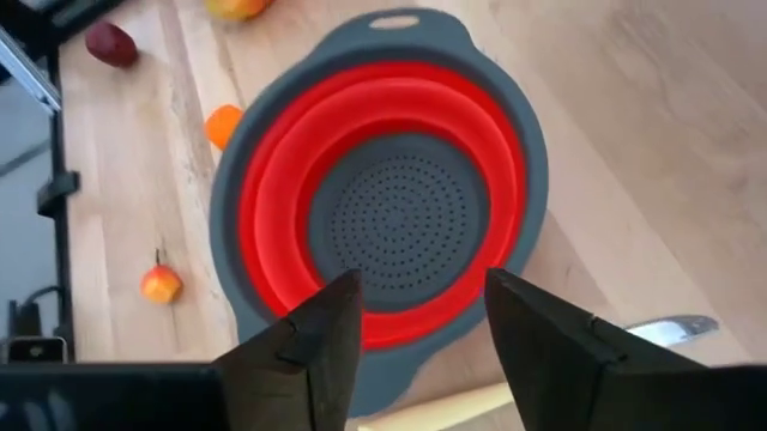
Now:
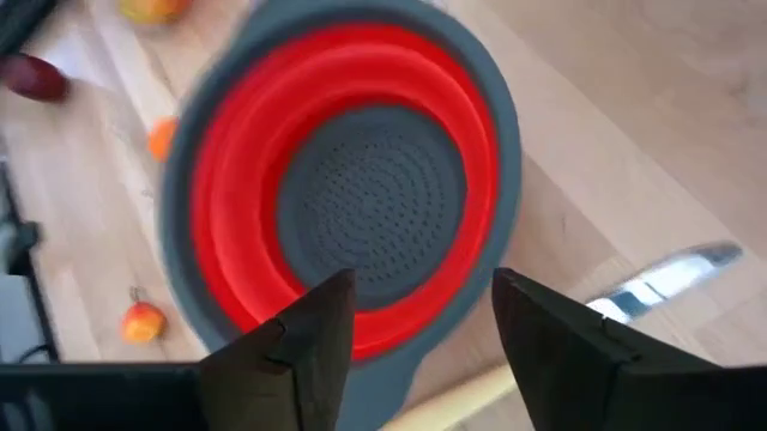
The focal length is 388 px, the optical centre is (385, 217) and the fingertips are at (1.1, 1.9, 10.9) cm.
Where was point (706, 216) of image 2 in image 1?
[693, 290]
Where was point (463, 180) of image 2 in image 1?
[486, 211]
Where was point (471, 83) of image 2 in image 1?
[511, 129]
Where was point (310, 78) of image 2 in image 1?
[367, 100]
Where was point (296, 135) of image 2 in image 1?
[342, 146]
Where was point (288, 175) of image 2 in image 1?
[327, 178]
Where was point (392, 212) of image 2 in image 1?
[416, 229]
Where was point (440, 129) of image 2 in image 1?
[472, 164]
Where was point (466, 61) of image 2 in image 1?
[510, 111]
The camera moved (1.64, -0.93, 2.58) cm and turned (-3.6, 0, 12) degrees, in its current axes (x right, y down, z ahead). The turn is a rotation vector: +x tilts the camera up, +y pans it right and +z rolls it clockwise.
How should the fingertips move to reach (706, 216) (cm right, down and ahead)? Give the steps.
Match in image 1: (693, 290)
Lens distortion: small
Without the rotation = (693, 290) rotated by (3.6, 0, -12) degrees = (697, 200)
Parallax in y = 200 - 216 = -16 px
Pixels from centre = 200 - 217 = -17 px
Depth = (focal length * move down - pixels from centre * move ahead) / parallax = (388 * (-0.93) - (-17) * 2.58) / (-16) = (-360.84 - (-43.86)) / (-16) = -316.98 / (-16) = 19.8 cm
Right of the camera ~ 16.6 cm
Down from the camera ~ -0.1 cm
From the fingertips = (right, down, depth) - fingertips = (16.6, -0.1, 19.8) - (1.1, 1.9, 10.9) = (15.5, -2.0, 8.9) cm
Between the fingers? no
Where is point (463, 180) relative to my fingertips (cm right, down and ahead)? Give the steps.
Match in image 1: (486, 211)
Lens distortion: small
Without the rotation = (486, 211) rotated by (3.6, 0, -12) degrees = (480, 166)
Parallax in x = 480 - 463 = 17 px
Pixels from centre = 480 - 385 = 95 px
Depth = (focal length * move right - pixels from centre * move ahead) / parallax = (388 * 1.64 - 95 * 2.58) / 17 = (636.32 - 245.1) / 17 = 391.22 / 17 = 23.0 cm
Right of the camera = (x - centre x) * depth / focal length = (463 - 385) * 23.0 / 388 = 4.6 cm
Down from the camera = (y - centre y) * depth / focal length = (180 - 217) * 23.0 / 388 = -2.2 cm
From the fingertips = (right, down, depth) - fingertips = (4.6, -2.2, 23.0) - (1.1, 1.9, 10.9) = (3.5, -4.1, 12.1) cm
Between the fingers? no
